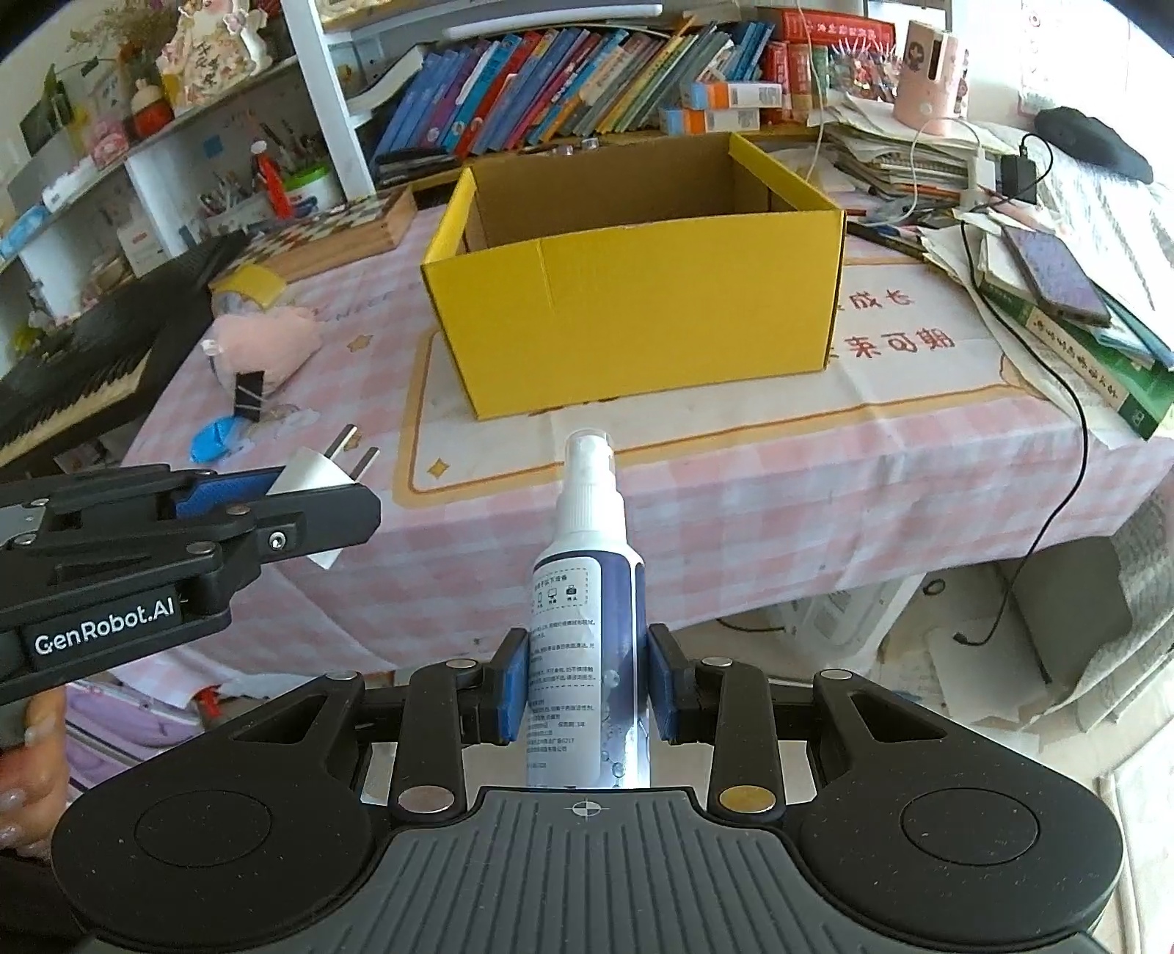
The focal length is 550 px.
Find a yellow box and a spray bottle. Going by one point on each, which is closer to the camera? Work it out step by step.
Yellow box: pixel (666, 263), depth ≈ 27.7 cm
Spray bottle: pixel (588, 693), depth ≈ 11.7 cm
Comparison: 11.7 < 27.7
Closer to the camera: spray bottle
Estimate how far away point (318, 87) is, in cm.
51.3
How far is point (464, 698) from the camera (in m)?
0.09
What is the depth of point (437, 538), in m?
0.32
